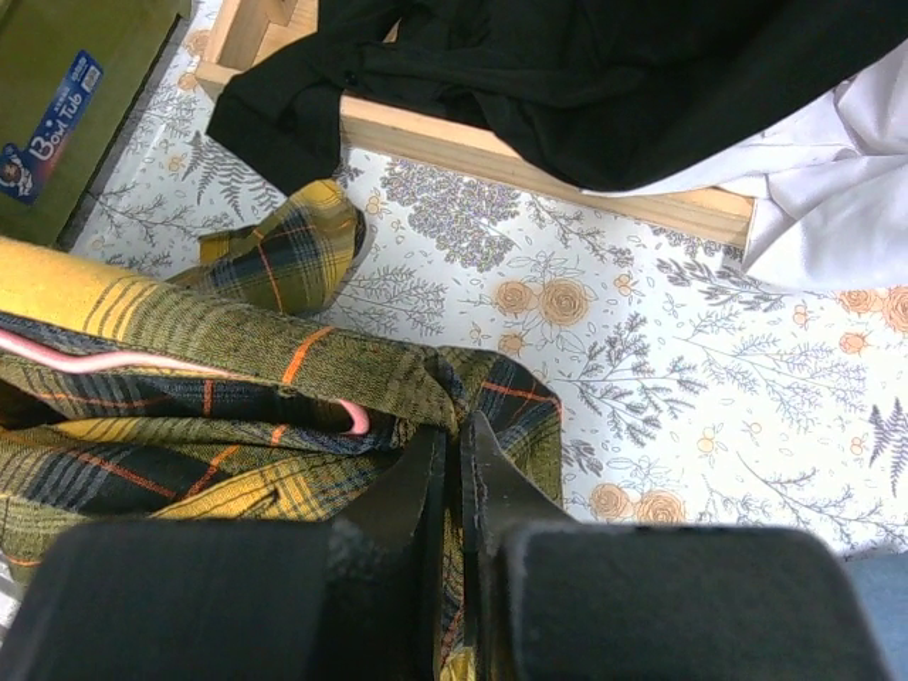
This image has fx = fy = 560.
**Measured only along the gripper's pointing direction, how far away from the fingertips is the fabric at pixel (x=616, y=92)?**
Roughly 333 millimetres.

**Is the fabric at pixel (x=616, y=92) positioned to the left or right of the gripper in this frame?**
Easy: right.

